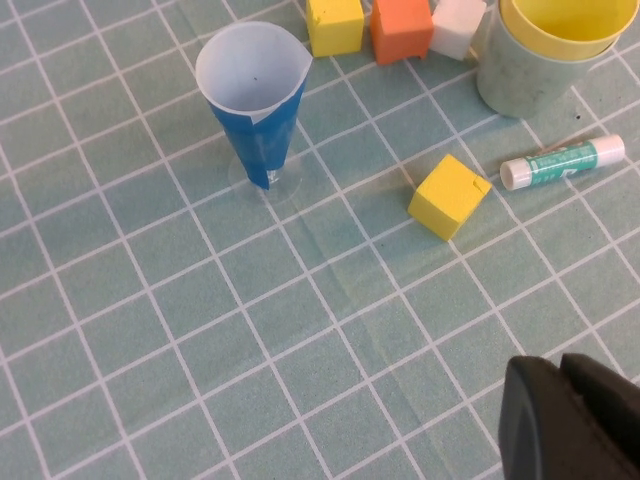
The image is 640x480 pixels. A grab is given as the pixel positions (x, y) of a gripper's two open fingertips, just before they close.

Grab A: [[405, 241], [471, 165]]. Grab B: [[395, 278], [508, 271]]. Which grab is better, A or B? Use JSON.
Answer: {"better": "A", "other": "misses"}

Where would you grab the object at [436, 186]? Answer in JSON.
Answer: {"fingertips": [[410, 181], [479, 233]]}

